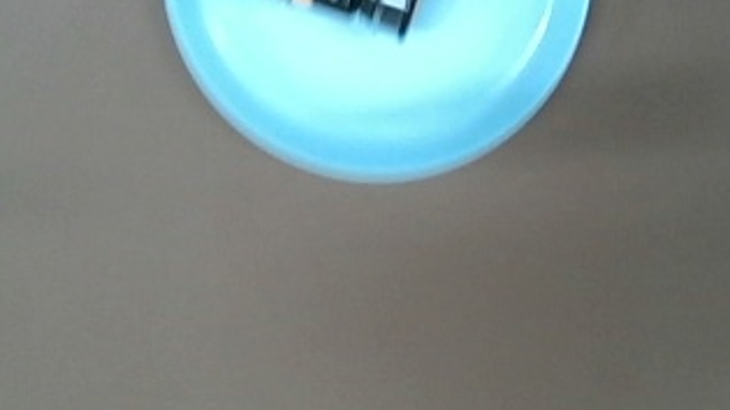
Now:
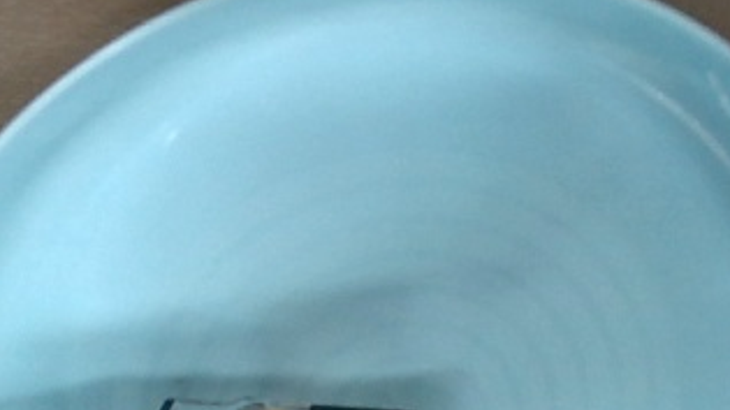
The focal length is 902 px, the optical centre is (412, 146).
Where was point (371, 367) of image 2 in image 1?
out of view
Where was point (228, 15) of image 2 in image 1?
out of view
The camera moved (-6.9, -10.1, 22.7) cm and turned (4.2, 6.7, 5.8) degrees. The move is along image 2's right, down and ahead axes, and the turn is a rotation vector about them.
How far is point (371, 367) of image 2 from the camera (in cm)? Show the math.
Same point in image 1: out of view, so can't triangulate
Depth ≈ 17.0 cm
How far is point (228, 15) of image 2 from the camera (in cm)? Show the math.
Same point in image 1: out of view, so can't triangulate
Depth ≈ 14.0 cm
